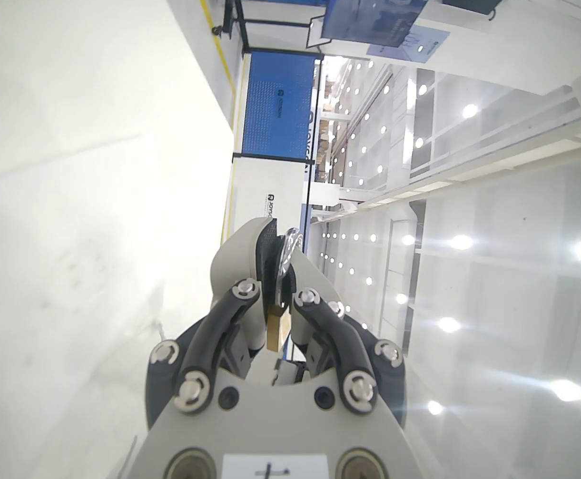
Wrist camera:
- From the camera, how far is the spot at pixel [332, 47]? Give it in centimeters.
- About 262 cm.
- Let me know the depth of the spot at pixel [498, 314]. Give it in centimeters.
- About 468 cm.
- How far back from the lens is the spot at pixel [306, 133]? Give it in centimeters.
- About 292 cm.
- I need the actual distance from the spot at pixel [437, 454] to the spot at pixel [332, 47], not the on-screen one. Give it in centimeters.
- About 914 cm.
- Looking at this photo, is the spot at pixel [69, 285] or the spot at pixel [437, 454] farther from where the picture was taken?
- The spot at pixel [437, 454].
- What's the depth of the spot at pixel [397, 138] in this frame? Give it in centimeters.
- About 741 cm.
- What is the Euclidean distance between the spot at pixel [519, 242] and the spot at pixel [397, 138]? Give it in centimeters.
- About 464 cm.
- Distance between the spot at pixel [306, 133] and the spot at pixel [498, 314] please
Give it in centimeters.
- About 542 cm.
